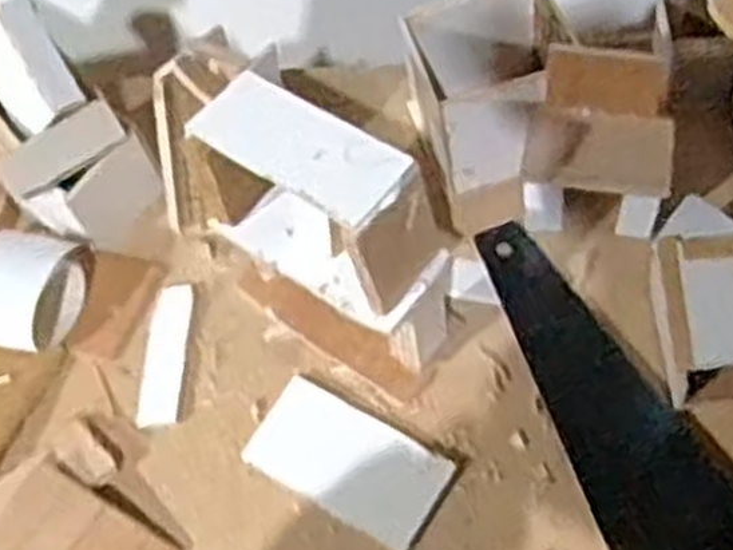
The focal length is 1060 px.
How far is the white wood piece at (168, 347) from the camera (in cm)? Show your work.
Opposite edges: (174, 285), (156, 429)
Physical size ≈ 8.1 cm
Size in the image = sqrt((174 - 156)^2 + (429 - 285)^2) = 145 px
Distance = focal length * physical size / size in the image = 1060 * 8.1 / 145 = 59.2 cm
